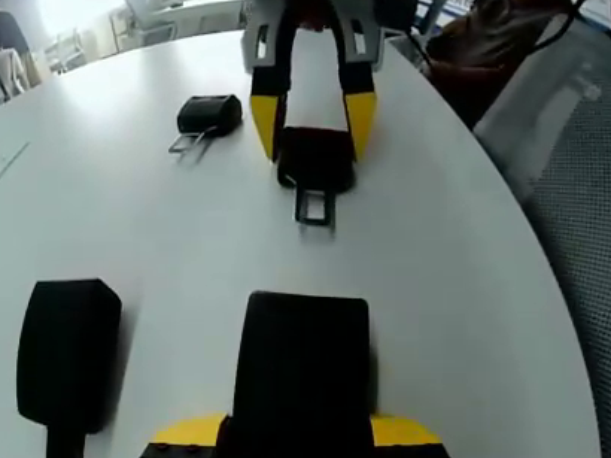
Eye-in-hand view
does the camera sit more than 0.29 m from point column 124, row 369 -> No
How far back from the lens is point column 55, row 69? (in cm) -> ~239.3 cm
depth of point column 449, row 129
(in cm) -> ~28.5 cm
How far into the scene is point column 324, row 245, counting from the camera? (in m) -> ~0.178 m
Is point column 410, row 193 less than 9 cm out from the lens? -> No
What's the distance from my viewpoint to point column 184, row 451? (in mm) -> ~67 mm
